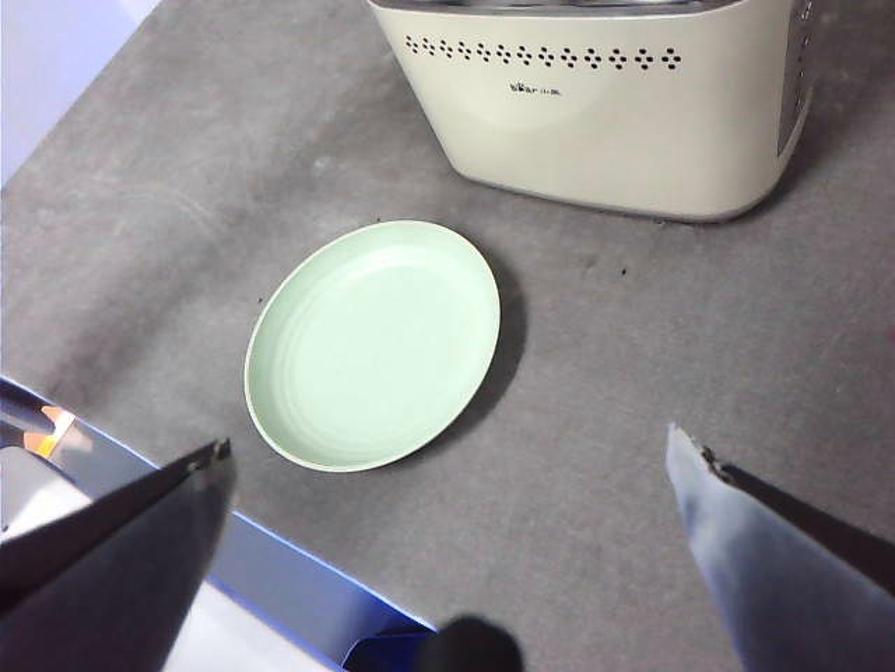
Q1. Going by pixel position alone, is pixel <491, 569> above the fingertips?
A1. No.

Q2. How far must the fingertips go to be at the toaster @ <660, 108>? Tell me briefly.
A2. Measured from the fingertips, the toaster @ <660, 108> is 270 mm away.

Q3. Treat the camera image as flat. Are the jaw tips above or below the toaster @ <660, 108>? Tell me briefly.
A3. The jaw tips appear below the toaster @ <660, 108> in the camera image.

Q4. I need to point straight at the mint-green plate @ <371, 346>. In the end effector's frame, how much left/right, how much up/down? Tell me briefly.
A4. You'd move 63 mm left and 104 mm down.

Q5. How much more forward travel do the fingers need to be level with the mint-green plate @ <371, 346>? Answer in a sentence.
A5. The forward offset of the mint-green plate @ <371, 346> from the gripper's fingertips along the approach axis is 313 mm.

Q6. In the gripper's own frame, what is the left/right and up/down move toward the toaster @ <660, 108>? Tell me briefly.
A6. Move 108 mm right and 62 mm up.

